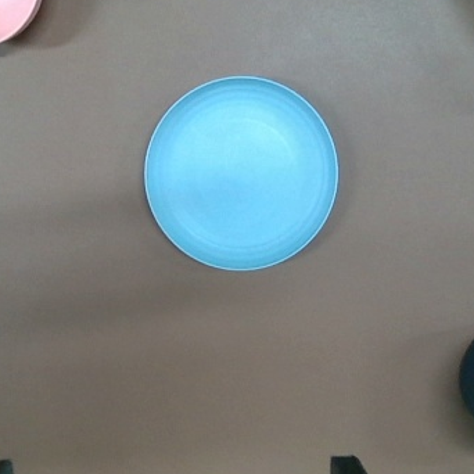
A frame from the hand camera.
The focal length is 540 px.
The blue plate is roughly 19.8 cm across.
